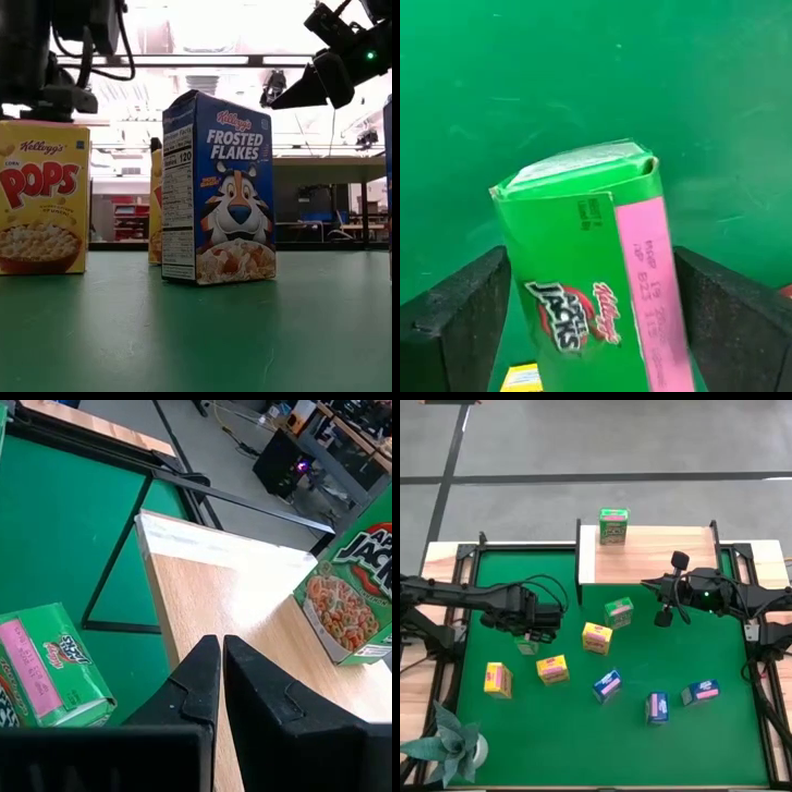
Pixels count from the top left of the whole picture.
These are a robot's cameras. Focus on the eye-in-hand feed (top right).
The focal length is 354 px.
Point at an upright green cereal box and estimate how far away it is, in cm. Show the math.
Pixel: (582, 272)
Endpoints: (517, 288), (673, 263)
Size in pixels = √((673 - 517)² + (288 - 263)²) = 158 px
Real size ≈ 4.1 cm
Depth = focal length × real size / size in pixels = 354 × 4.1 / 158 = 9.2 cm
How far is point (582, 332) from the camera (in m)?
0.090
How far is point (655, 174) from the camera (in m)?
0.084
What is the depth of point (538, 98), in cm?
20.1
